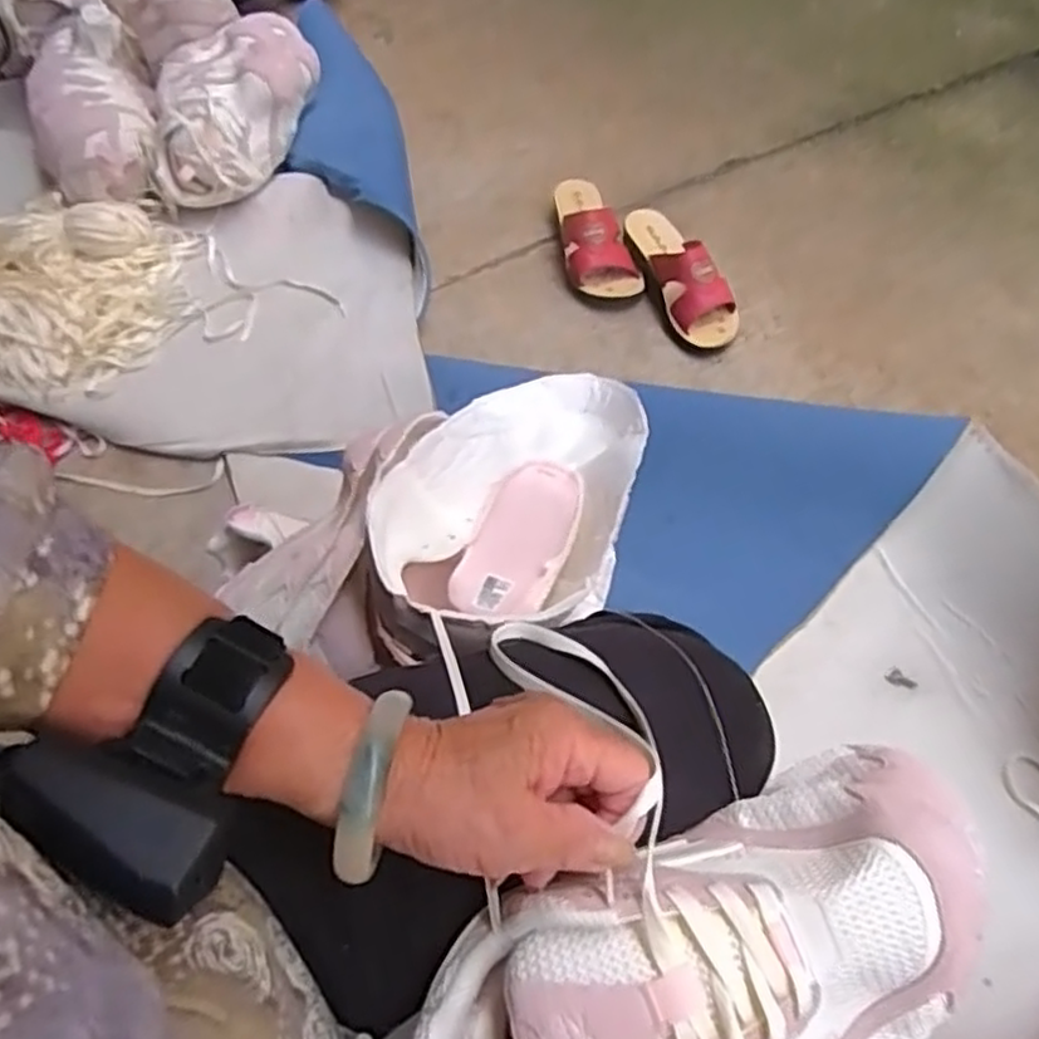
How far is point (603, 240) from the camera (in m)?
1.057
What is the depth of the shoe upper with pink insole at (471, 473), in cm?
57.5
